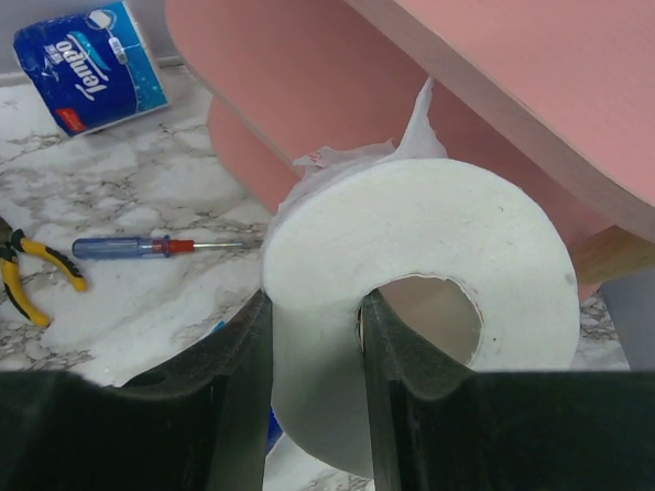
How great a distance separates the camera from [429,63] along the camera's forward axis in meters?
0.139

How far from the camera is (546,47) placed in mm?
127

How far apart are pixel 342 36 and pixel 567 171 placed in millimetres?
240

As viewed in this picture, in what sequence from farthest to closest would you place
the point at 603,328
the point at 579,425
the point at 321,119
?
the point at 603,328
the point at 321,119
the point at 579,425

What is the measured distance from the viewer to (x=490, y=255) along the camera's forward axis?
0.132 meters

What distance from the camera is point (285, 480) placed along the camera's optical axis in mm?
414

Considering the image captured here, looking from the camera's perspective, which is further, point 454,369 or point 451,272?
point 451,272

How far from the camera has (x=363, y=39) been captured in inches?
12.60

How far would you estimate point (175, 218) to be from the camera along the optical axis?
0.477m

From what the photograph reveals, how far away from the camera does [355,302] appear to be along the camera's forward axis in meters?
0.136

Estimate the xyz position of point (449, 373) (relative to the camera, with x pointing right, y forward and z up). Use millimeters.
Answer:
(22, 76, -23)

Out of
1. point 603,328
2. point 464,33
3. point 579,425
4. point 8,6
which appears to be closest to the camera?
point 579,425

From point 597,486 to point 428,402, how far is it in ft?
0.077

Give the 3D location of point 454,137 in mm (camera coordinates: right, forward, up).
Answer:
(91, 306, 78)

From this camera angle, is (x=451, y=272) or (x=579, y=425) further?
(x=451, y=272)

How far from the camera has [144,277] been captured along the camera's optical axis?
1.495ft

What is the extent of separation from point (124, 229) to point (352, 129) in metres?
0.298

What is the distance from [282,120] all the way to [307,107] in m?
0.020

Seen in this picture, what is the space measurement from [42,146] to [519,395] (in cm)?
57.7

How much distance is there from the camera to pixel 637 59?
0.128 m

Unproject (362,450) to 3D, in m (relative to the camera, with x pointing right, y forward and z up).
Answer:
(0.012, 0.147, -0.070)

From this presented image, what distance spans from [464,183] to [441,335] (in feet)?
0.176
